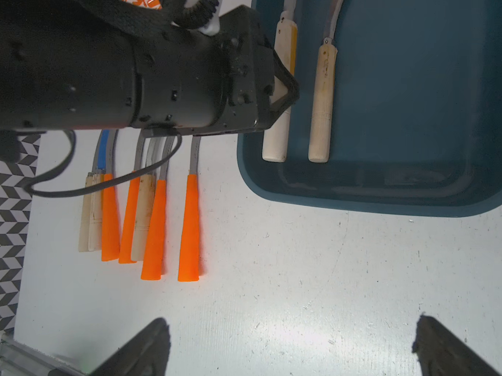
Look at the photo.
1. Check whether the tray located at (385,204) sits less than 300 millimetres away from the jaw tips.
yes
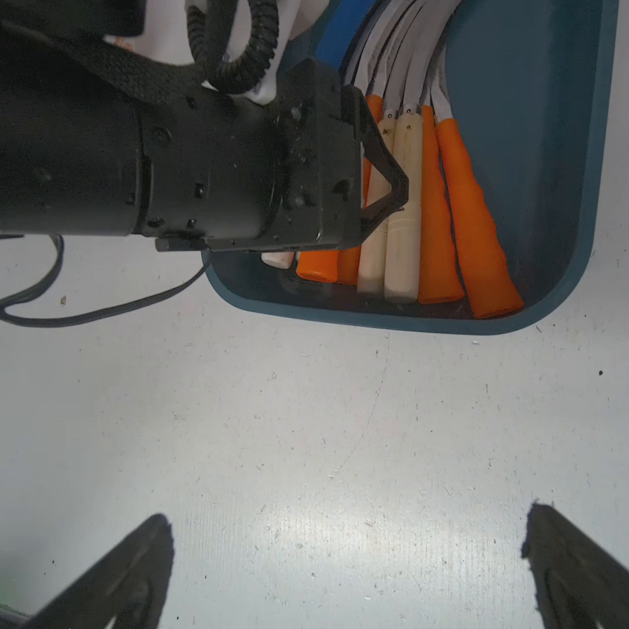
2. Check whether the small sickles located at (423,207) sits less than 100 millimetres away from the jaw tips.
no
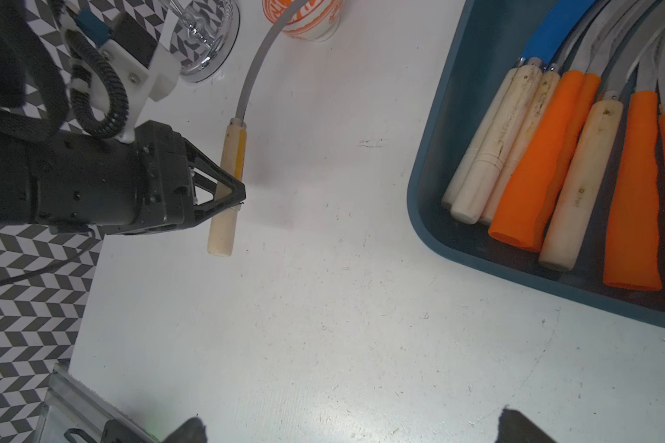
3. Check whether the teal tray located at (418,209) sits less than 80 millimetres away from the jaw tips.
no
